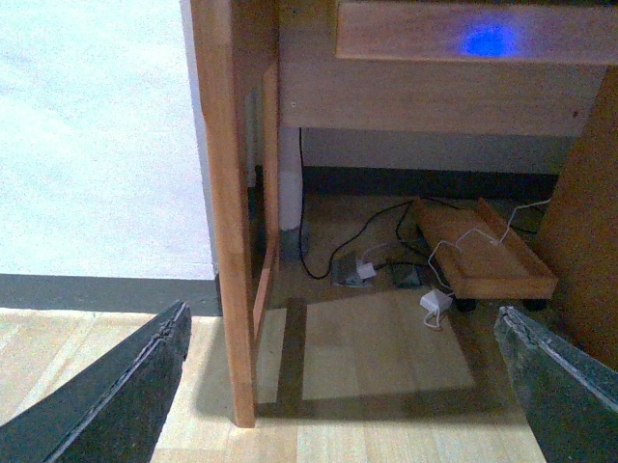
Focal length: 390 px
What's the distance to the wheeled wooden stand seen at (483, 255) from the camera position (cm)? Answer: 107.2 cm
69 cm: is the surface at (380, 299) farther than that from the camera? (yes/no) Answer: yes
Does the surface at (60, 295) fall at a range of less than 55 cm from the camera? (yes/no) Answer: no
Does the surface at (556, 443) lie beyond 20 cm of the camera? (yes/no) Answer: no
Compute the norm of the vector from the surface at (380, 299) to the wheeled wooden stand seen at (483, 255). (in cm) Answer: 31.2 cm
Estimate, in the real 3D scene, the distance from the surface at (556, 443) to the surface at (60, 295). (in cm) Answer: 103.1 cm
